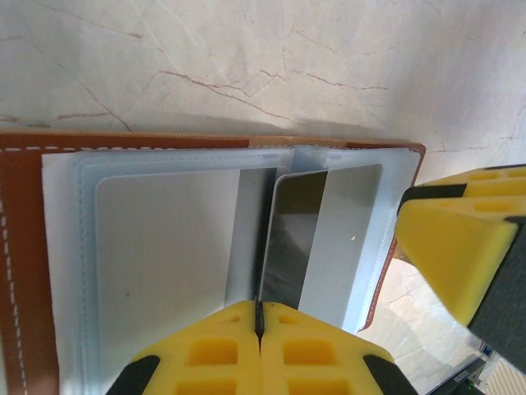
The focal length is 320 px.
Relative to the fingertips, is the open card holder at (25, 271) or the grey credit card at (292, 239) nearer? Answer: The grey credit card.
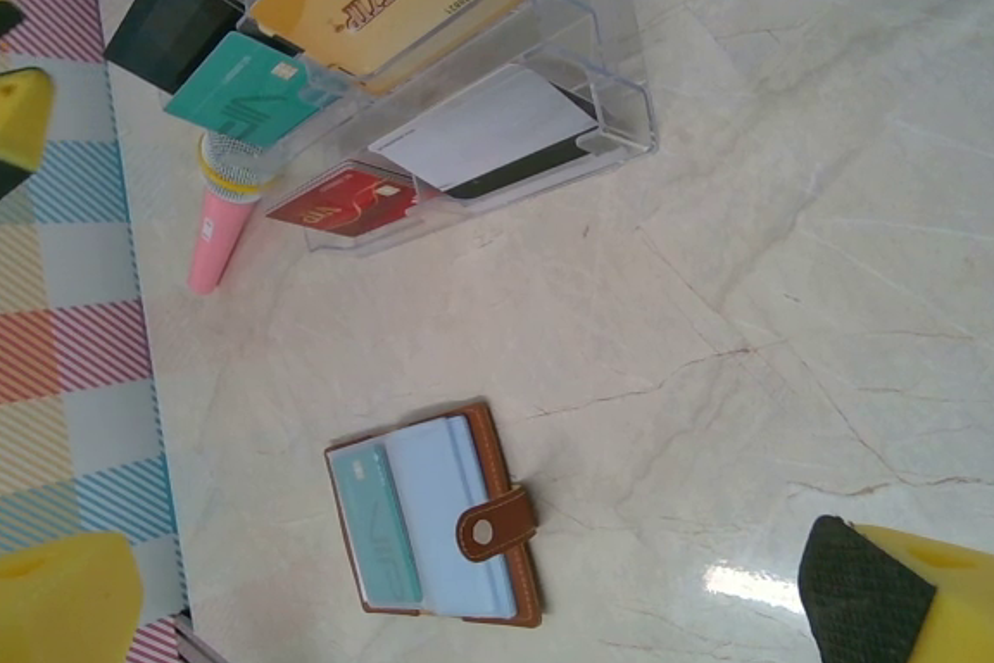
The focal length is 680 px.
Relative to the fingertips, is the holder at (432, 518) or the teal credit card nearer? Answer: The holder.
